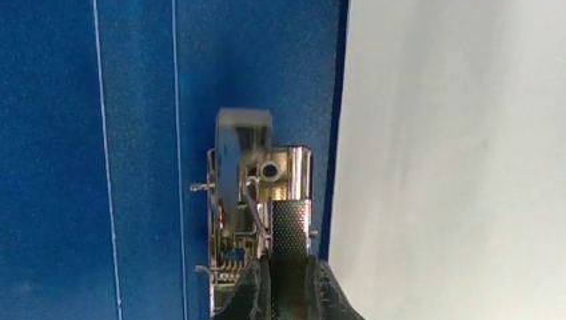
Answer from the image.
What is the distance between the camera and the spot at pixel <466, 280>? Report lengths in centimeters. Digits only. 18
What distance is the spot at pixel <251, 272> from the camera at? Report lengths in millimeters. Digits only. 131
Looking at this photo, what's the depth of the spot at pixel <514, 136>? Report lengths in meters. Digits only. 0.17
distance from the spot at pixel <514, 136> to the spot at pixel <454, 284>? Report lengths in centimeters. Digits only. 5
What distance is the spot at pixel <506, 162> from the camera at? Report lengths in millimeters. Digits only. 172
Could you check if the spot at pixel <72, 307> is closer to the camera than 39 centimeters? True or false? True
